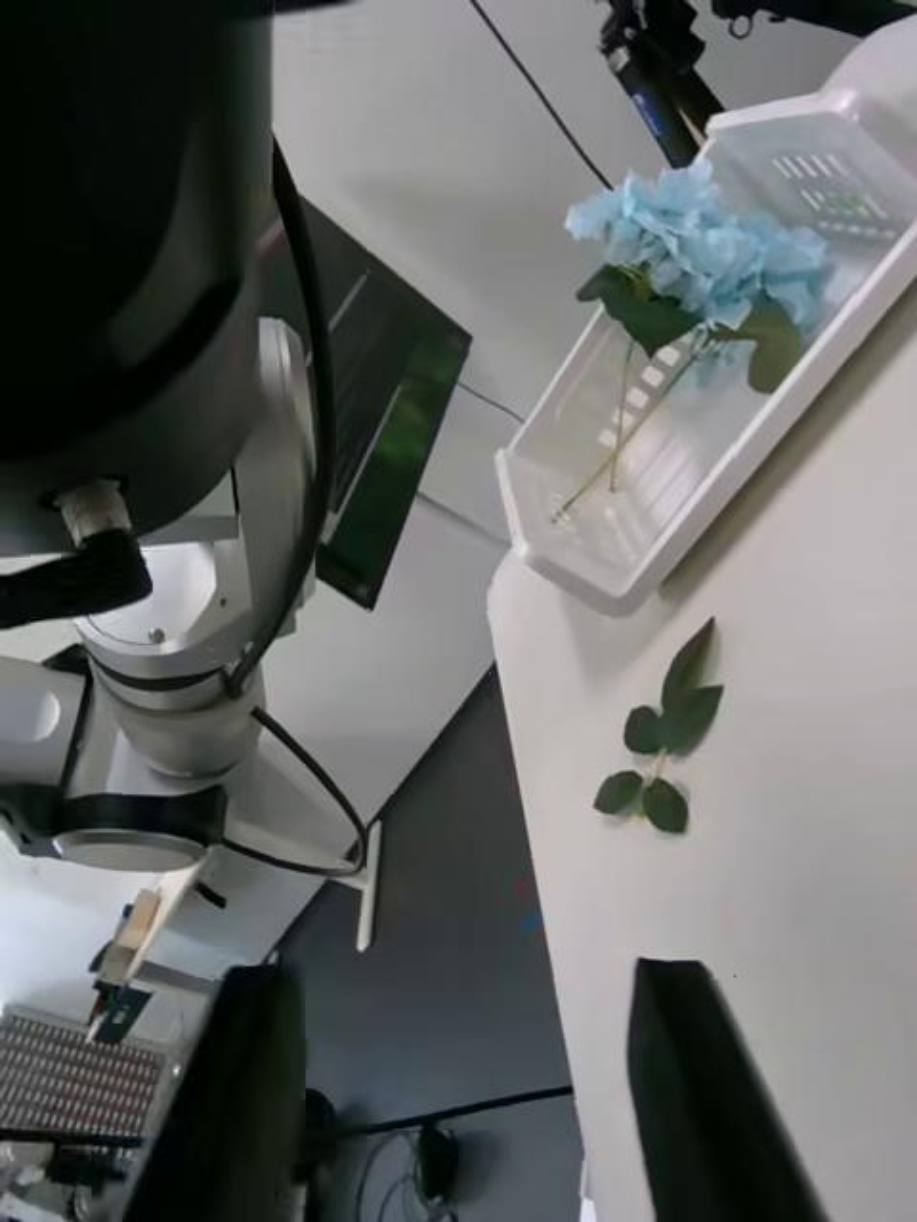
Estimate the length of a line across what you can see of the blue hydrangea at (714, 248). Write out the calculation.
Real span ≈ 17.9 cm
Endpoints: (619, 189), (819, 313)
Span in the image = √((819 − 619)² + (313 − 189)²) = 235 px
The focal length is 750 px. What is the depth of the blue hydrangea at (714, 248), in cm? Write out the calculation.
Distance = focal length × real span ÷ span in the image = 750 × 17.9 ÷ 235 = 57.1 cm
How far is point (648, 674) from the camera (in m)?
0.579
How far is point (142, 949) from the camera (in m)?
2.882
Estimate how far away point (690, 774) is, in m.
0.484
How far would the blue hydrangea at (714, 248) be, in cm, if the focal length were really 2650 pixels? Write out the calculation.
Distance = focal length × real span ÷ span in the image = 2650 × 17.9 ÷ 235 = 201.9 cm
